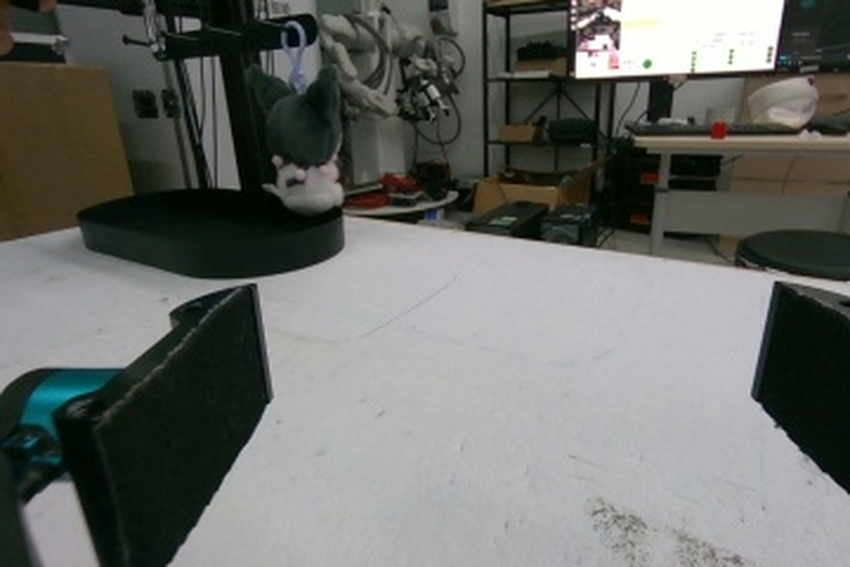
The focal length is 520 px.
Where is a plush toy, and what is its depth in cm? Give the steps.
Pixel: (303, 133)
Endpoints: (267, 141), (340, 136)
Apparent size = sqrt((340 - 267)**2 + (141 - 136)**2) = 73 px
Physical size ~ 6.4 cm
Distance = focal length * physical size / apparent size = 520 * 6.4 / 73 = 45.6 cm
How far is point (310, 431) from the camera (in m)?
0.22
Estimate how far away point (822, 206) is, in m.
1.64
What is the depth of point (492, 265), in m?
0.41
